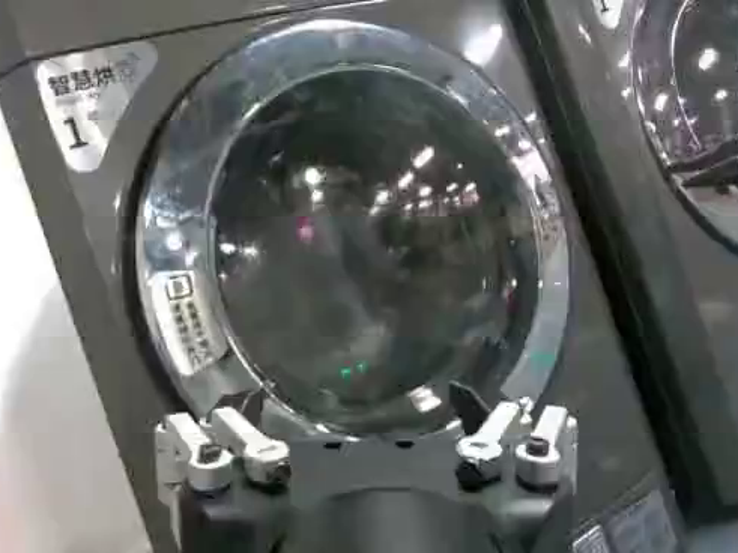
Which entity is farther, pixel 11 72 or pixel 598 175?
pixel 598 175

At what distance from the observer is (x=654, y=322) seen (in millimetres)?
714

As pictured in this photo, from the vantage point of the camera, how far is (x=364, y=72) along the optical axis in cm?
60.1

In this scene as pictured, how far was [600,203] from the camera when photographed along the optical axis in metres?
0.741

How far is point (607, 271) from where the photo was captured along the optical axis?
0.743 metres

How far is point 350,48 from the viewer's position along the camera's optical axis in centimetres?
59.2

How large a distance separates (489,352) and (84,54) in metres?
0.585

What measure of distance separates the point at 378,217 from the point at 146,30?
0.338 metres

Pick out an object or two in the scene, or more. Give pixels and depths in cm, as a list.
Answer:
- door (353, 241): 62.8 cm

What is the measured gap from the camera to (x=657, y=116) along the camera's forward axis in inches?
33.09

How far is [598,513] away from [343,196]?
54.5 cm

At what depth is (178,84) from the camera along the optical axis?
534 millimetres

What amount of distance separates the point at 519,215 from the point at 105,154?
506 millimetres

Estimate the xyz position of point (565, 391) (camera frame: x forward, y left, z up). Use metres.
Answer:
(0.689, -0.267, -0.157)

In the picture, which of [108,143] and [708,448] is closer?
[108,143]

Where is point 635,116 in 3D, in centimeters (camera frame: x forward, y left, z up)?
(81.8, -42.3, 25.6)

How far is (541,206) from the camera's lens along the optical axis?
68.0 cm
